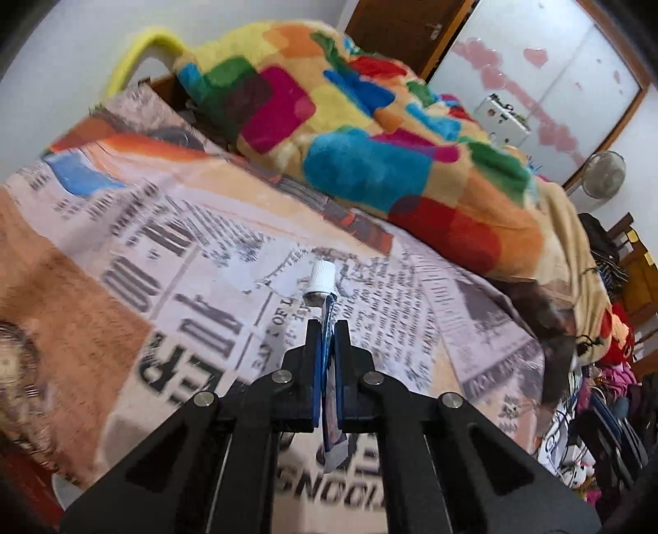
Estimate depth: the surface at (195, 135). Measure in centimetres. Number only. 34.9
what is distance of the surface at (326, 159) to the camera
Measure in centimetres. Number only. 32.3
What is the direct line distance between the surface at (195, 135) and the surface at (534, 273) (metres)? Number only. 0.605
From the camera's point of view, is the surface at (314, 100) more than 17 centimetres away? yep
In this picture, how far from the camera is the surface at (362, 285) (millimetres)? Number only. 213
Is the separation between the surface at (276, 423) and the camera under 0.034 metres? nope
